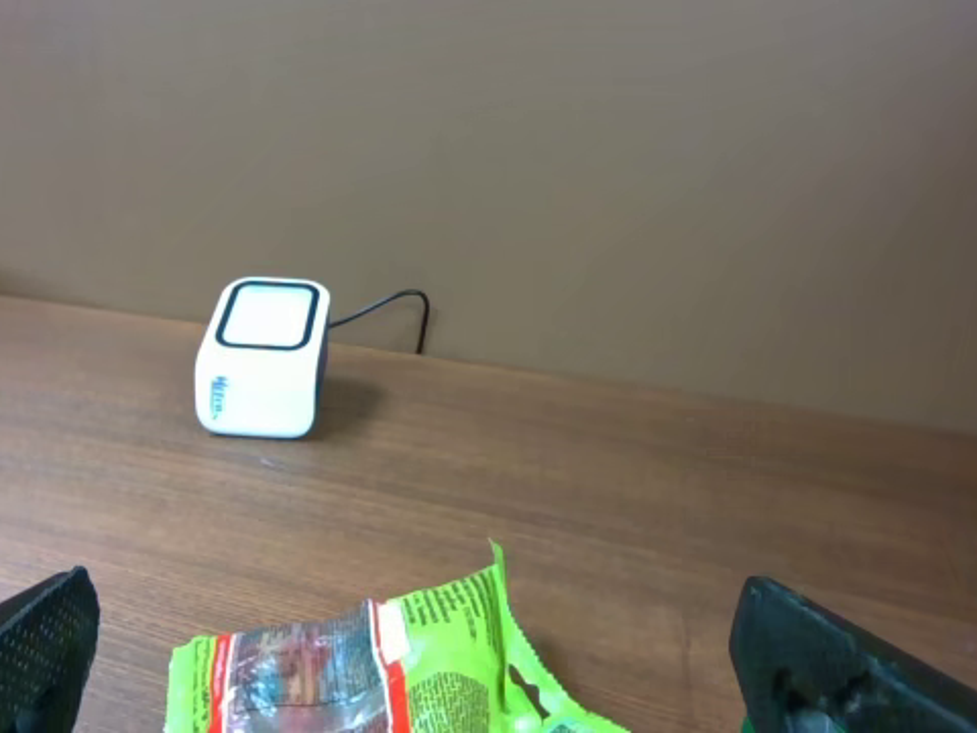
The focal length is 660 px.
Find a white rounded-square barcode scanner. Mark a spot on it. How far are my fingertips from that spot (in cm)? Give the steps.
Where the fingertips would meet: pixel (413, 606), depth ≈ 9.5 cm
White rounded-square barcode scanner: pixel (261, 359), depth ≈ 48.2 cm
Forward = object depth - fingertip depth = 48.2 - 9.5 = 38.7 cm
Right of the fingertips ≈ -11.2 cm
Down from the fingertips ≈ -3.8 cm
Distance = √(forward² + right² + down²) = √(38.7² + (-11.2)² + (-3.8)²) = 40.5 cm
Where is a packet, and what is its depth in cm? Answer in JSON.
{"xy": [424, 664], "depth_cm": 26.4}
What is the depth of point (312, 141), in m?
0.594
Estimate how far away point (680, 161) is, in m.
0.531
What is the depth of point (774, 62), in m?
0.488
